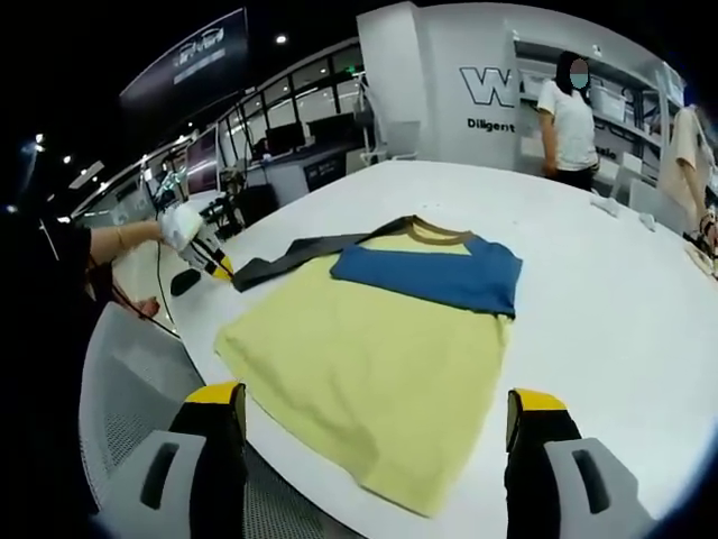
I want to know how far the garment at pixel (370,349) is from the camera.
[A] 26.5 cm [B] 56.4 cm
[A]

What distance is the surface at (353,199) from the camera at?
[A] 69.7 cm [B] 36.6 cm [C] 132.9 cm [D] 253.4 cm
[A]

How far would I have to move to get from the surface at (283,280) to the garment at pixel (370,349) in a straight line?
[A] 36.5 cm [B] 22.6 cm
[B]

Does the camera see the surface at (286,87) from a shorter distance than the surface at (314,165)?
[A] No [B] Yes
[A]

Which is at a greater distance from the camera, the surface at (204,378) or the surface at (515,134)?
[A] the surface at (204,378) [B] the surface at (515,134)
[B]

